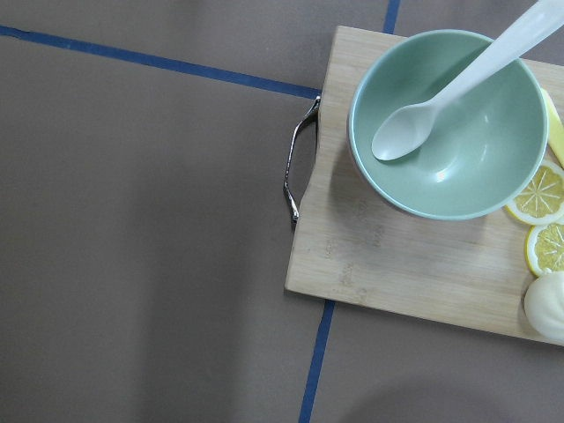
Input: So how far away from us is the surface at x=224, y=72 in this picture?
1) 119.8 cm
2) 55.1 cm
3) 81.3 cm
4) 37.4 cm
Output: 4
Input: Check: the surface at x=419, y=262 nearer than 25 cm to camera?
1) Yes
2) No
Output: 2
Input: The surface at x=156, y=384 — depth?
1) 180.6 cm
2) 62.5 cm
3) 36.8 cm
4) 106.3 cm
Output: 3
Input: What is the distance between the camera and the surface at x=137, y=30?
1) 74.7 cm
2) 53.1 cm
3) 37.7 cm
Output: 3
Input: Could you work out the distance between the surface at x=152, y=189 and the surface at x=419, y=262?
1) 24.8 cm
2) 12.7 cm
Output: 1
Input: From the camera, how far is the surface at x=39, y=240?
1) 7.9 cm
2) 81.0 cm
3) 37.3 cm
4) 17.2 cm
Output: 3
